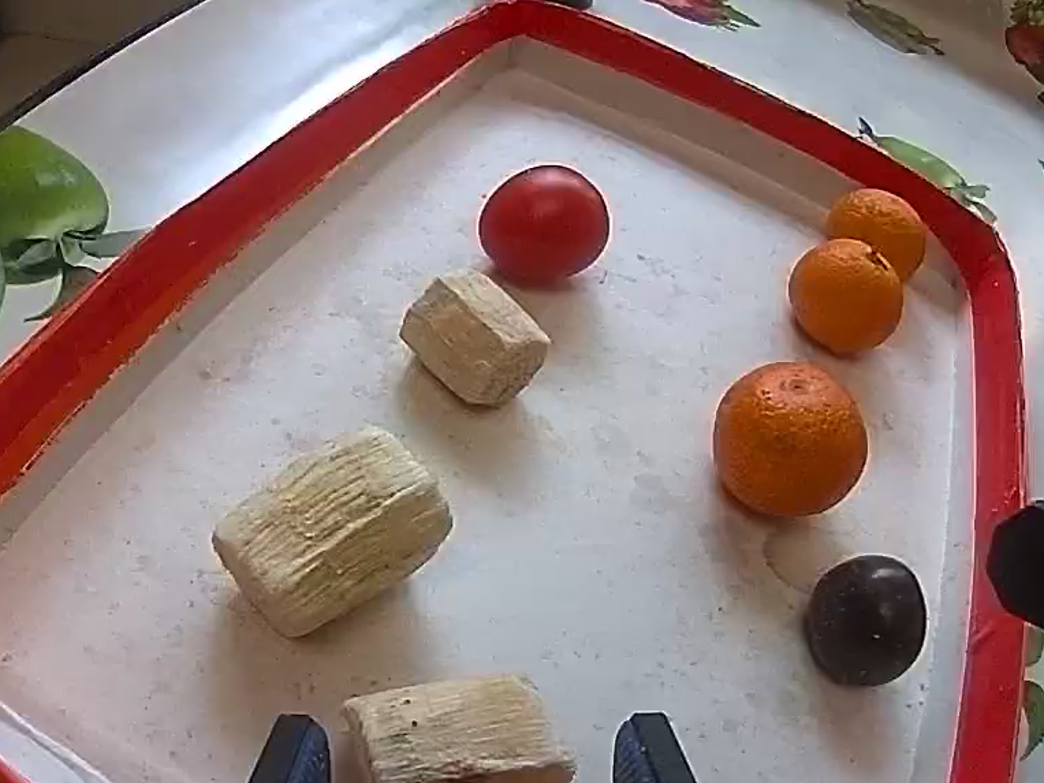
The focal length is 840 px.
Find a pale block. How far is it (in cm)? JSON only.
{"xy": [459, 763], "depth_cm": 12.0}
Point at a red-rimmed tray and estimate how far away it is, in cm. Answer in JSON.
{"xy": [990, 498], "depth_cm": 19.1}
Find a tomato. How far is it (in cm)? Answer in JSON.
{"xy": [544, 224], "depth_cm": 20.4}
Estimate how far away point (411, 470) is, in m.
0.148
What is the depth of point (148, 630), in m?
0.151
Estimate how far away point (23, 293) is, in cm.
18.7
